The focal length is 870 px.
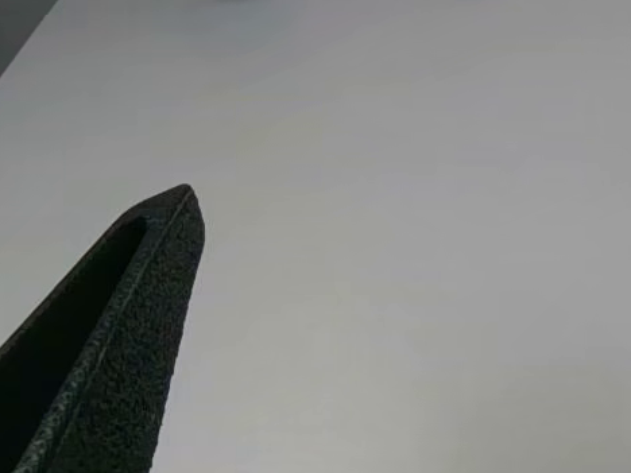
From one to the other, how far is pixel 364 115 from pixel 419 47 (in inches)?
2.28

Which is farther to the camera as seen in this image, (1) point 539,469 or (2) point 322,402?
(2) point 322,402

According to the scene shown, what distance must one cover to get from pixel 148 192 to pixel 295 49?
0.119 m

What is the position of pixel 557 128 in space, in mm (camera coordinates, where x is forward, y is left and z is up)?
(350, -101, 45)

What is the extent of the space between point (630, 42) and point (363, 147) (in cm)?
13.4

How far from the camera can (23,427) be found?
0.090m

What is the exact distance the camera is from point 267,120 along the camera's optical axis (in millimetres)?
418

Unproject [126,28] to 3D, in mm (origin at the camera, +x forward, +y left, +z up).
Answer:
(537, 106, 121)

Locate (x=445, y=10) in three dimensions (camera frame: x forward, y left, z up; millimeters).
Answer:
(453, -69, 119)

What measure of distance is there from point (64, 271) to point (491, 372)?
0.618ft

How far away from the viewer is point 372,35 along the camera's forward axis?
0.453 metres

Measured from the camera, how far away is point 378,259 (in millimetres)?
324

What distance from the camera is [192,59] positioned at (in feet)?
1.588

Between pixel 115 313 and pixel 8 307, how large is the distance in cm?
28.3

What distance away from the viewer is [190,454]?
0.281m

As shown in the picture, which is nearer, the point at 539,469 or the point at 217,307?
the point at 539,469

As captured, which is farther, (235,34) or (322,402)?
(235,34)

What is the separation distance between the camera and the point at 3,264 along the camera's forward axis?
389mm

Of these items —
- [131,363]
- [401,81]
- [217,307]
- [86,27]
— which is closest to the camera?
[131,363]

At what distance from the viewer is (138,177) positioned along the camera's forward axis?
0.412 meters

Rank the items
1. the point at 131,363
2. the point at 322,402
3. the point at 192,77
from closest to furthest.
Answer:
1. the point at 131,363
2. the point at 322,402
3. the point at 192,77

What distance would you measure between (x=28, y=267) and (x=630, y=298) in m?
0.243

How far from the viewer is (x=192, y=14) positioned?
53.2cm
